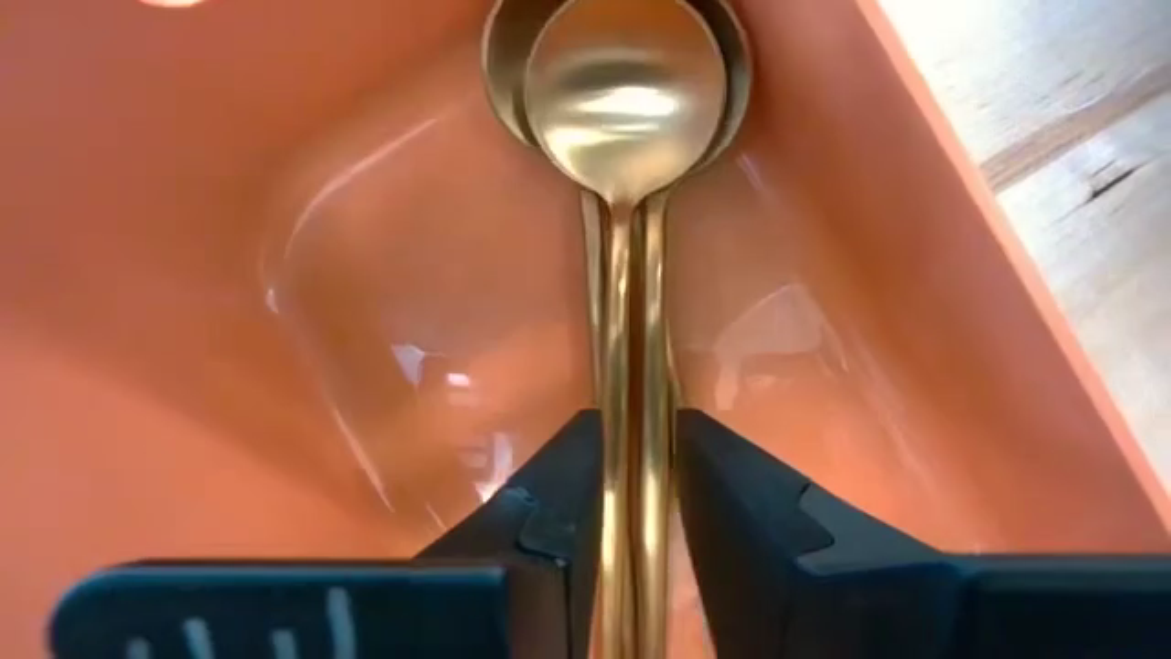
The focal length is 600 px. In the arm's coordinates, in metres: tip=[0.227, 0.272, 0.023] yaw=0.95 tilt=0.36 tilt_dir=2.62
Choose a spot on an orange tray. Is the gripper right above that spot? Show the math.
Orange tray: pixel (218, 218)
Going straight down, the gripper lands at: (642, 431)
Error right in the picture ≈ -0.085 m
Error up in the picture ≈ 0.043 m
Picture right, in the arm's axes = (cos(yaw), sin(yaw)) = (cos(0.95), sin(0.95)) = (0.582, 0.813)
Picture up, in the arm's axes = (-sin(yaw), cos(yaw)) = (-0.813, 0.582)
Move = error right × picture right + error up × picture up = -0.085 × (0.582, 0.813) + 0.043 × (-0.813, 0.582) = (-0.084, -0.044) m
Goal = tip + move = (0.227, 0.272) + (-0.084, -0.044) = (0.143, 0.228) m
Distance to move = √((-0.084)² + (-0.044)²) = 0.095 m
Lined up (within 0.02 m)? 0.095 ≥ 0.02, so no
